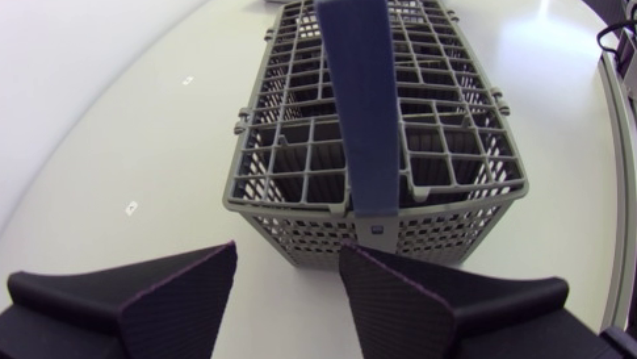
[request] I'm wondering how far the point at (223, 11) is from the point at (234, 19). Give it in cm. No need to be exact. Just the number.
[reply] 8
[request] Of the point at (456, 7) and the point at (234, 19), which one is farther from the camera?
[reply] point at (234, 19)
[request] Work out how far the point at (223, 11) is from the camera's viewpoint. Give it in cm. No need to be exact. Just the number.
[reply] 57
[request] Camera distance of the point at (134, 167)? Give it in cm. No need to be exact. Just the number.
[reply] 35
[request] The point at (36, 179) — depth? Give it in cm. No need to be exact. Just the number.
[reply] 42
